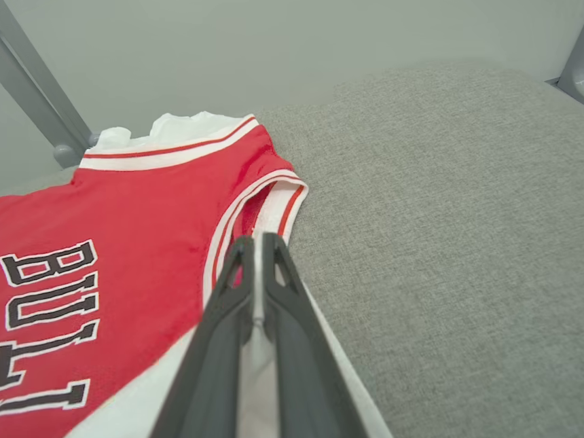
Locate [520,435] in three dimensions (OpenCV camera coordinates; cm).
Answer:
(8.8, 8.4, 13.8)

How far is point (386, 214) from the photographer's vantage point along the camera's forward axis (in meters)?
0.208

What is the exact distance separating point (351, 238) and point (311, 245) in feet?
0.076

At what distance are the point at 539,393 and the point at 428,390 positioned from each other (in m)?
0.044

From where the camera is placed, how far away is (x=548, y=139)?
24.6cm

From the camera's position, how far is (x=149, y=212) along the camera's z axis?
22.0cm

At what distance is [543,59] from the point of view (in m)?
0.722

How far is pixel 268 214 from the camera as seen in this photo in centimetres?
20.5

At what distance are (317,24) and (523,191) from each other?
44.3 centimetres

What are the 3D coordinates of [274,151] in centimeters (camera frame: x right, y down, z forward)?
(-1.3, -5.0, 25.1)

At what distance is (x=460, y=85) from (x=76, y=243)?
0.328 m

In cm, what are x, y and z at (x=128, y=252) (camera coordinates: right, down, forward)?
(-10.3, 2.2, 20.1)

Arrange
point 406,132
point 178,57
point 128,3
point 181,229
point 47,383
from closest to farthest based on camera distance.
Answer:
point 47,383 < point 181,229 < point 406,132 < point 128,3 < point 178,57

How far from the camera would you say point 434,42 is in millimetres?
620

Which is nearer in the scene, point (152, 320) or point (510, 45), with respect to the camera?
point (152, 320)

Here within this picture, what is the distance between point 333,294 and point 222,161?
0.403ft

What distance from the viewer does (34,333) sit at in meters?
0.170

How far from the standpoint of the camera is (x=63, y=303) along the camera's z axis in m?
0.181

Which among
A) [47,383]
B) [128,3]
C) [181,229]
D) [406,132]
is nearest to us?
[47,383]

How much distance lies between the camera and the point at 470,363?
155 mm

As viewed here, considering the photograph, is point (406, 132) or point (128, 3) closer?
point (406, 132)

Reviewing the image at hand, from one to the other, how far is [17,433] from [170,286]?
0.320 feet
